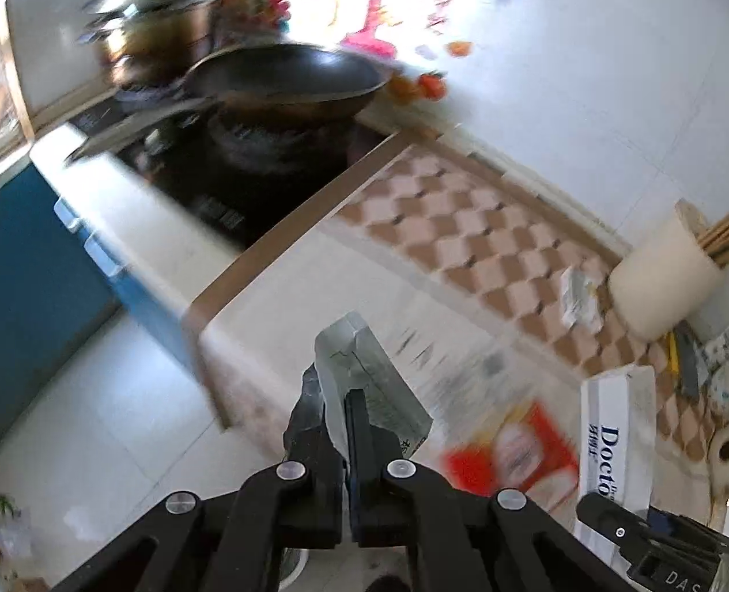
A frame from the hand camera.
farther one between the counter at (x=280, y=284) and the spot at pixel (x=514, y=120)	The spot at pixel (x=514, y=120).
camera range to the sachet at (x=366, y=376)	131 millimetres.
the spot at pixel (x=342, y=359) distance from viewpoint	131 millimetres.
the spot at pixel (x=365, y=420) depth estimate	103 millimetres.
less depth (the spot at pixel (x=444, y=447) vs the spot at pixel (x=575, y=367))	The spot at pixel (x=444, y=447).
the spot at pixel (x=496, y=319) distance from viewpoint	427 millimetres.
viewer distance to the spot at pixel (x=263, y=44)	508 millimetres.
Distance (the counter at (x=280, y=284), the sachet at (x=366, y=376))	284 millimetres.
